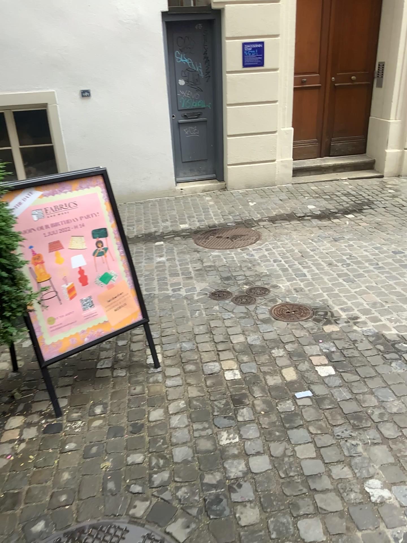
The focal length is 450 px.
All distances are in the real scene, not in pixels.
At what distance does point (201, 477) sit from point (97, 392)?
823mm

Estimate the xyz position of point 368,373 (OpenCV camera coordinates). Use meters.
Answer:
(0.88, 0.57, 2.40)

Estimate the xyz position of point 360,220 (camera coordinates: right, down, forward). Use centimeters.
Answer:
(170, -49, 488)

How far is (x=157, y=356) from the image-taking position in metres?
2.71

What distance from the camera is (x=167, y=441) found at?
2053 millimetres

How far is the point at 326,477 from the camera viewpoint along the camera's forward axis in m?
1.81

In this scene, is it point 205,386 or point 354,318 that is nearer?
point 205,386

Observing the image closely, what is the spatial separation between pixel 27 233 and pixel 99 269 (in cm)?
42

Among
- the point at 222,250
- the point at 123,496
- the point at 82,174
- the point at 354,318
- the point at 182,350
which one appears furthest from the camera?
the point at 222,250

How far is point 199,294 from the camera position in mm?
3457

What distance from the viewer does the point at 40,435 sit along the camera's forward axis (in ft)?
7.04

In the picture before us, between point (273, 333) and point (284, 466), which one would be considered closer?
point (284, 466)

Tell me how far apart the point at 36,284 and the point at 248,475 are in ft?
4.26

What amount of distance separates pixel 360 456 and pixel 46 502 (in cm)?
129

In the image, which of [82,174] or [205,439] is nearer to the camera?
[205,439]

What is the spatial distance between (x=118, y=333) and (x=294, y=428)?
1.03m

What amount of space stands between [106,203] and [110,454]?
1250 mm

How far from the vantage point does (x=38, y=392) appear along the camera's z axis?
2469mm

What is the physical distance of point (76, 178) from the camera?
91.8 inches

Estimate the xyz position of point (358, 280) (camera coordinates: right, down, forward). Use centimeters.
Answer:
(121, 11, 350)

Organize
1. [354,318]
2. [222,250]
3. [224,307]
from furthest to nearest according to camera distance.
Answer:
1. [222,250]
2. [224,307]
3. [354,318]

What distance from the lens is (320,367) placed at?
8.17ft

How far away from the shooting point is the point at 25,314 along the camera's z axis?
2031 mm
